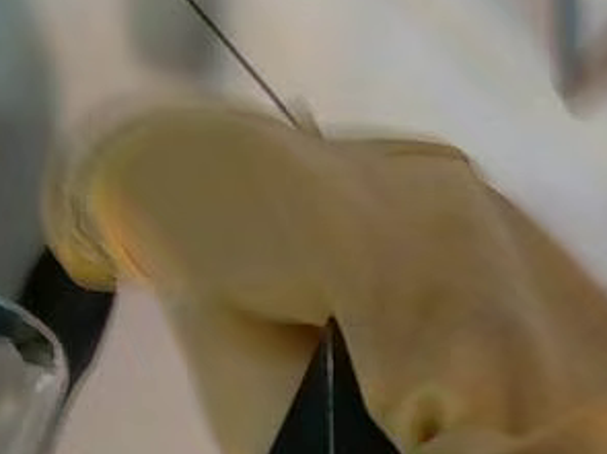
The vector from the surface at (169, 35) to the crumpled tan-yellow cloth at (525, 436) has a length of 22.7 inches.
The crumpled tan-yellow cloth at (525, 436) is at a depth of 3.0 inches.
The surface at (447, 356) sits 3.4 inches from the camera.
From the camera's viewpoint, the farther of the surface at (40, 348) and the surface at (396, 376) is the surface at (40, 348).
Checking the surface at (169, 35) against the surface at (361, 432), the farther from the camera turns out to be the surface at (169, 35).
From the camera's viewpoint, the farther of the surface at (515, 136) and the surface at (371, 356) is the surface at (515, 136).
